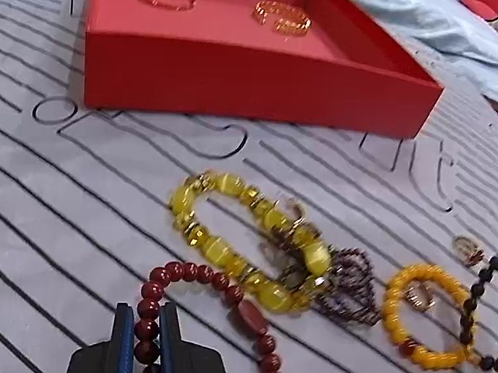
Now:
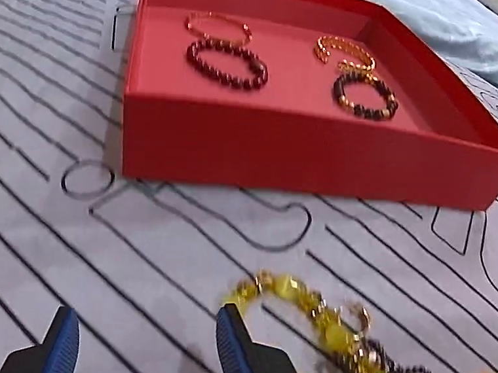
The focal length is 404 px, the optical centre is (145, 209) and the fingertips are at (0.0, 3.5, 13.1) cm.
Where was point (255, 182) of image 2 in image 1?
[200, 110]
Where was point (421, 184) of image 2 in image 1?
[348, 112]
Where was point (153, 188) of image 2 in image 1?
[111, 115]
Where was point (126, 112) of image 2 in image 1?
[87, 52]
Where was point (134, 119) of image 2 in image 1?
[94, 55]
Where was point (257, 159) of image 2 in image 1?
[197, 86]
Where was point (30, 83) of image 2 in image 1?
[0, 42]
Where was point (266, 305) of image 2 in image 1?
[211, 198]
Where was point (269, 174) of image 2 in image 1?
[211, 103]
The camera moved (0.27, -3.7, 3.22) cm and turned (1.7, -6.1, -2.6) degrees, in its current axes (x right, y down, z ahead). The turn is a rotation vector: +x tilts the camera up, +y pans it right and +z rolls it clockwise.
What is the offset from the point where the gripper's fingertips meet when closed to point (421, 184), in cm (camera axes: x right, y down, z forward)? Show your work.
In image 1: (348, 112)
Lens distortion: too large to triangulate
Estimated depth ≈ 18.4 cm
Right of the camera ≈ 15.1 cm
Down from the camera ≈ -1.4 cm
Offset = (right, down, depth) - fingertips = (15.1, -1.4, 18.4) - (0.0, 3.5, 13.1) = (15.1, -4.9, 5.3) cm
Between the fingers? no
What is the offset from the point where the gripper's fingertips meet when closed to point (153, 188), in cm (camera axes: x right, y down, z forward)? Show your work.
In image 1: (111, 115)
Lens distortion: small
With the camera's turn undone = (111, 115) rotated by (-1.7, 6.1, 2.6) degrees = (158, 127)
Shift in y = 127 - 188 = -61 px
Pixels from centre = 127 - 209 = -82 px
Depth = (focal length × move down - pixels from centre × move ahead) / shift = (404 × (-3.7) - (-82) × 3.22) / (-61) = (-1494.8 - (-264.04)) / (-61) = -1230.76 / (-61) = 20.2 cm
Right of the camera = (x - centre x) × depth / focal length = (153 - 145) × 20.2 / 404 = 0.4 cm
Down from the camera = (y - centre y) × depth / focal length = (188 - 209) × 20.2 / 404 = -1.1 cm
Offset = (right, down, depth) - fingertips = (0.4, -1.1, 20.2) - (0.0, 3.5, 13.1) = (0.4, -4.6, 7.1) cm
Between the fingers? no
